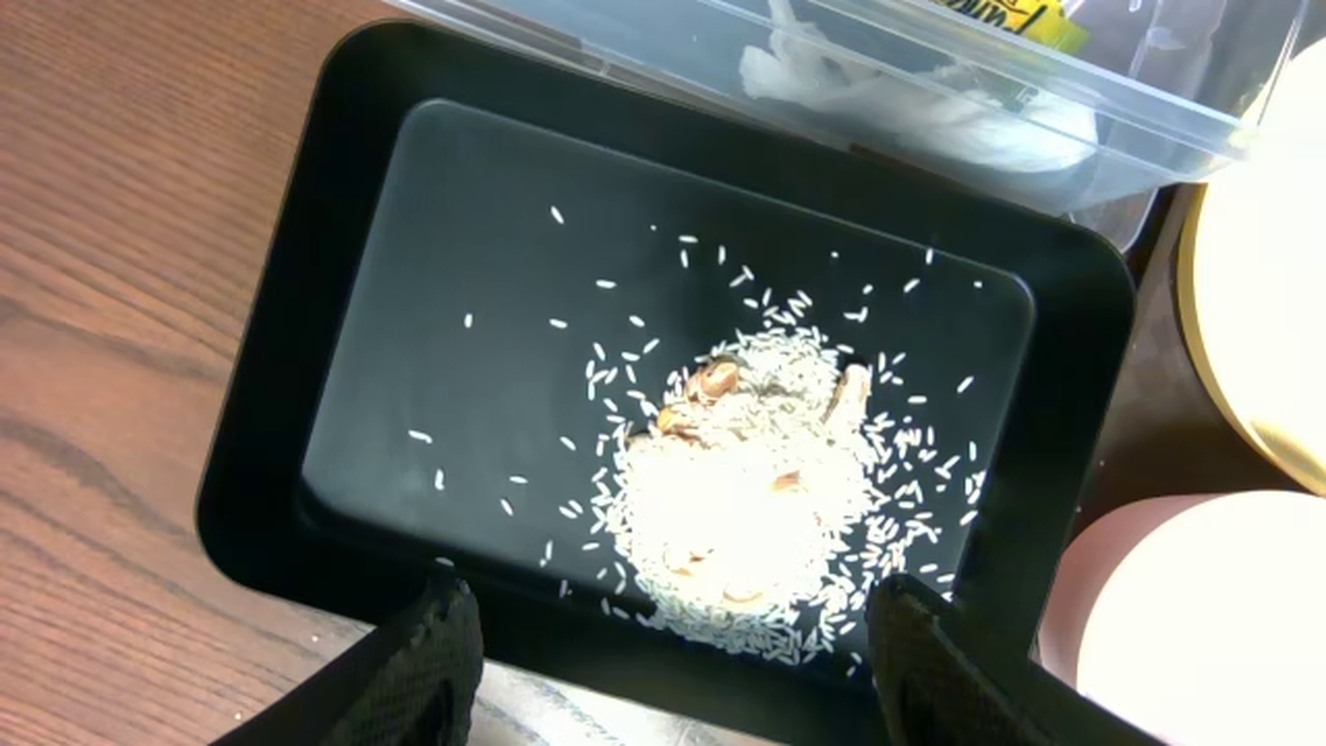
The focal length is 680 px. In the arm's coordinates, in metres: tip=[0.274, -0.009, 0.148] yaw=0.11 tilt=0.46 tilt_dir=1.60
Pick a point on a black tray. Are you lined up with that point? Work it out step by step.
Black tray: pixel (463, 135)
Spot straight below the gripper: (647, 467)
Gap right in the image ~ -0.068 m
Gap up in the image ~ 0.121 m
Image right, in the arm's axes = (cos(yaw), sin(yaw)) = (cos(0.11), sin(0.11)) = (0.994, 0.110)
Image up, in the arm's axes = (-sin(yaw), cos(yaw)) = (-0.110, 0.994)
Move = gap right * image right + gap up * image up = -0.068 * (0.994, 0.110) + 0.121 * (-0.110, 0.994) = (-0.081, 0.113) m
Target = tip + move = (0.274, -0.009) + (-0.081, 0.113) = (0.193, 0.104) m
Length of the move = sqrt((-0.081)**2 + 0.113**2) = 0.139 m
Lined up (within 0.02 m)? 0.139 >= 0.02, so no
